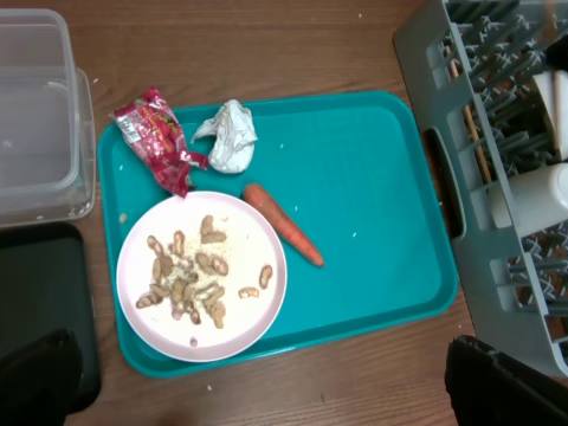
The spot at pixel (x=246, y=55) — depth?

51.9 centimeters

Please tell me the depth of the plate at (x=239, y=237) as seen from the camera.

45.1 centimeters

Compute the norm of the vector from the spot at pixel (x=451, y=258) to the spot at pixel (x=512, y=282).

7.4 centimeters

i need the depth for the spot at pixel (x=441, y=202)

53.1 centimeters

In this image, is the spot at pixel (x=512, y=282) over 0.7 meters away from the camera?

No

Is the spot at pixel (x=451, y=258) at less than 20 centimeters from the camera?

No

